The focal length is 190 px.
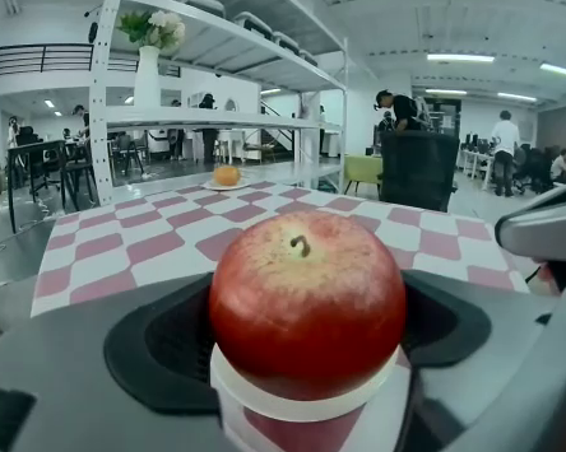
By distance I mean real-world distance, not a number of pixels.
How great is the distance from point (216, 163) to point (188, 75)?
310.8 cm

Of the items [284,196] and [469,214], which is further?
[469,214]

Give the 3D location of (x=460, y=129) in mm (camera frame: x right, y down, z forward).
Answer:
(5039, -2527, 3624)

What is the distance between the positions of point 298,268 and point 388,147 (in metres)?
1.264

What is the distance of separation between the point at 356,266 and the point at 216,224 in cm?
32.2

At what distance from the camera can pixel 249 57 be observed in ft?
3.077

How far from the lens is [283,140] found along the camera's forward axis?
4.989 m

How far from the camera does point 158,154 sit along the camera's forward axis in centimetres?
431.4

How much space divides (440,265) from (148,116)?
840 mm

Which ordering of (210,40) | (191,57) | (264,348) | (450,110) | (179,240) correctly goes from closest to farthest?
(264,348) → (179,240) → (210,40) → (191,57) → (450,110)

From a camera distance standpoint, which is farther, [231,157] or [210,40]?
[231,157]

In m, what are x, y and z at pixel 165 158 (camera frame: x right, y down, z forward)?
(-3.079, -1.599, 4.420)

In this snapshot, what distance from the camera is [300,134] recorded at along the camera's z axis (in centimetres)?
209.6

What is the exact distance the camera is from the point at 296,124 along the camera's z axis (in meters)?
1.131

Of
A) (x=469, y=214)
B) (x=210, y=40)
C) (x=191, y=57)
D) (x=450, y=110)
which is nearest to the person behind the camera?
(x=210, y=40)

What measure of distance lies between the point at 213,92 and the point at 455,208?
18.065 ft

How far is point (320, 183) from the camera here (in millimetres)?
2492

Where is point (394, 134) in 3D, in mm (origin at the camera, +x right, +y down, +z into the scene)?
(669, -534, 945)

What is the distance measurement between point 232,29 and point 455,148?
1.281m

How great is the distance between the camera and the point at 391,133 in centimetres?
95.2

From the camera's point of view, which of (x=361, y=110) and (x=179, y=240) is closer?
(x=179, y=240)

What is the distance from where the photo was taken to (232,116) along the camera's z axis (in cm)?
76.2

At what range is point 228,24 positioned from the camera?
1.781 feet
